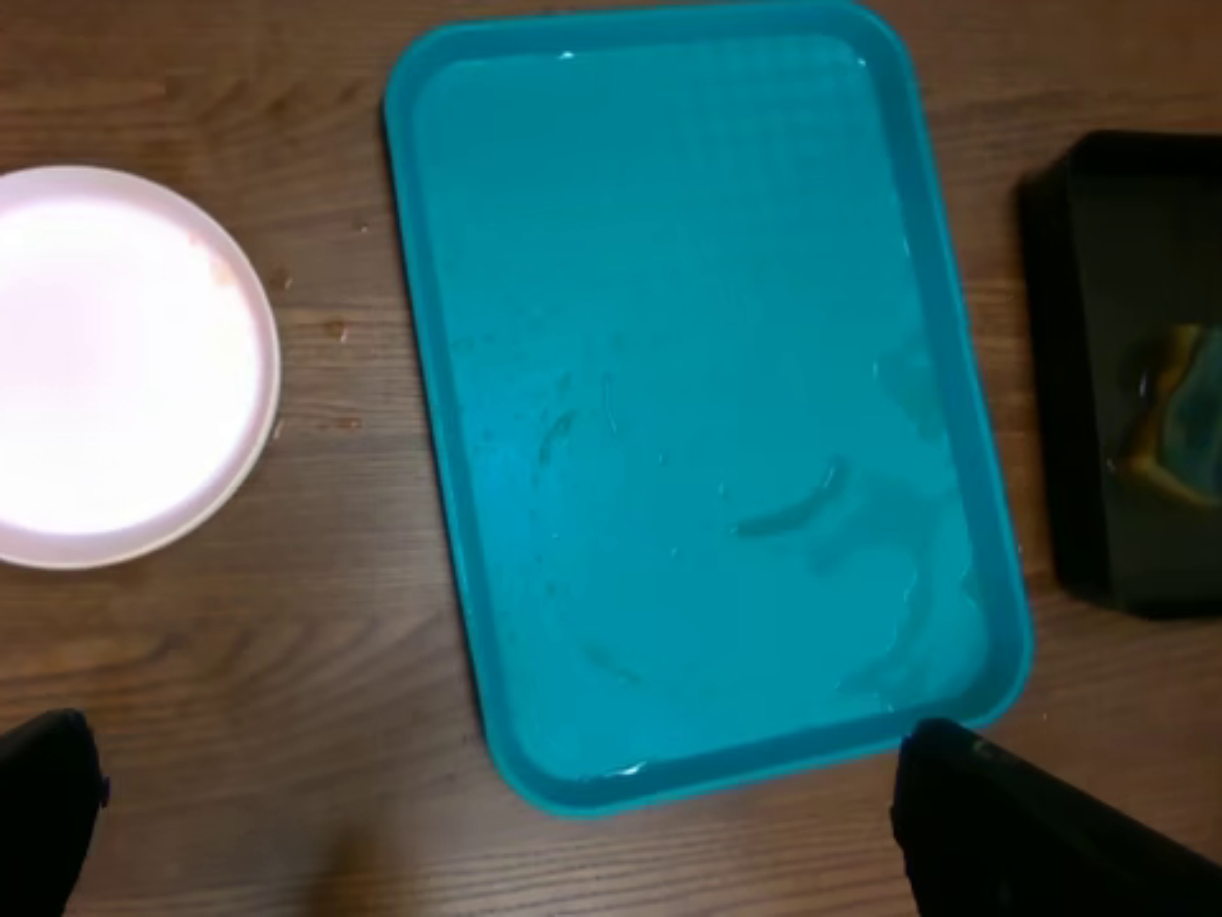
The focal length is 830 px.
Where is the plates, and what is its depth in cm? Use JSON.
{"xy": [67, 365], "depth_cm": 39.4}
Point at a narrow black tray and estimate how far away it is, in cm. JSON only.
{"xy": [1182, 408], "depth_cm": 46.8}
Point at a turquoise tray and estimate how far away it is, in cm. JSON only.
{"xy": [698, 383], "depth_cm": 44.8}
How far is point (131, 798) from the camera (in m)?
0.388
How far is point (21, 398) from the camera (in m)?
0.390
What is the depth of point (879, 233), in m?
0.473
